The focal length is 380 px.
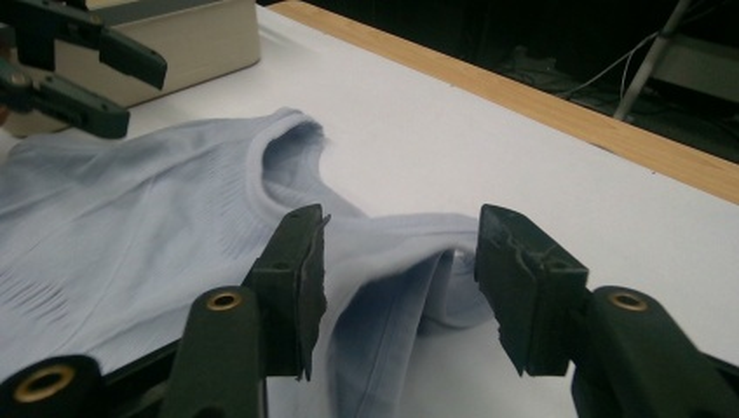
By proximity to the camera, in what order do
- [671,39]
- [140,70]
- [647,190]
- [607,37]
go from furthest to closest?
[607,37], [671,39], [647,190], [140,70]

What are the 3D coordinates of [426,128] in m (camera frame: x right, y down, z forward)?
(0.052, -0.073, 0.344)

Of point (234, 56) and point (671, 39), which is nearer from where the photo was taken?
point (234, 56)

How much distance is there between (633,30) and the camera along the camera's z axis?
1436mm

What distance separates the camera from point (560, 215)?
270mm

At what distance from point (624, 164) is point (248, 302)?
1.124ft

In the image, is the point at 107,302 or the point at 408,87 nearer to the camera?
the point at 107,302

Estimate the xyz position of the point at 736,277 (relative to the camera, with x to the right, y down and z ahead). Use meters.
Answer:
(0.228, 0.043, 0.234)

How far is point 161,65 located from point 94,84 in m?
0.122

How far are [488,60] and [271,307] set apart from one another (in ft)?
5.799

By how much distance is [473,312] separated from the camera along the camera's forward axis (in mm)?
211

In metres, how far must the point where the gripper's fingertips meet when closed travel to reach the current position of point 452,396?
0.114

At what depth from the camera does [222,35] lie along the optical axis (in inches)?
14.90

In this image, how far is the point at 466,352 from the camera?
199 mm

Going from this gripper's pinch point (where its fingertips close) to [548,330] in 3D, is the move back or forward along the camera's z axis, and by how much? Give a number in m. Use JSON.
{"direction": "back", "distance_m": 0.038}

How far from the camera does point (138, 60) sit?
0.828 ft

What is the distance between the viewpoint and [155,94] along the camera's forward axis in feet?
1.211

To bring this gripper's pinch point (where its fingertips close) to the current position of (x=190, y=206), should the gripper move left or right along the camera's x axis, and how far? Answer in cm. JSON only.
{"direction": "left", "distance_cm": 12.8}

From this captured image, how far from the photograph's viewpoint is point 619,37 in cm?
149.0

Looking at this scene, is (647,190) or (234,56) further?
(234,56)

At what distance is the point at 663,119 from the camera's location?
5.323ft

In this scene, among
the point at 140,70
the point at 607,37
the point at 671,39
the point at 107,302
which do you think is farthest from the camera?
the point at 607,37

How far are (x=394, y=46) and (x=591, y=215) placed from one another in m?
0.359

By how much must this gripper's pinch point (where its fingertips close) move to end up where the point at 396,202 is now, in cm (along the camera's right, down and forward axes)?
(1.1, -1.1, 16.4)

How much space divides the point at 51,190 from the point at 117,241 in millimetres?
73

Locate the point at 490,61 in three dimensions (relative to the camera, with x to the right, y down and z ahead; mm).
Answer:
(538, -650, 1667)
